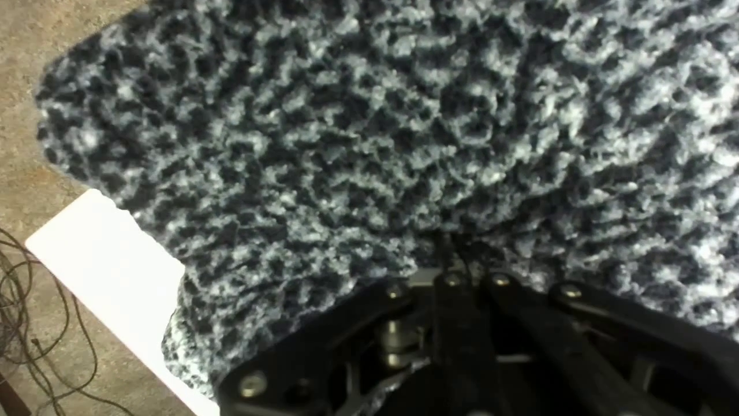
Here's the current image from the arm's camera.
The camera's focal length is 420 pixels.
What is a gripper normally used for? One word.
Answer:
Grasping
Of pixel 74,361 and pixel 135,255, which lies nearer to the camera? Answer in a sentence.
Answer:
Pixel 135,255 is in front.
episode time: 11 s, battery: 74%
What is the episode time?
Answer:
11 s
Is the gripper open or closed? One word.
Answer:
Closed
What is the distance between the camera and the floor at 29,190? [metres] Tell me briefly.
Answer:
Depth: 1.279m.
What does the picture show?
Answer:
A robot gripper is over a fuzzy, mottled black-and-white fabric that partly covers a white surface, with thin dark cords on a brownish surface to the left.
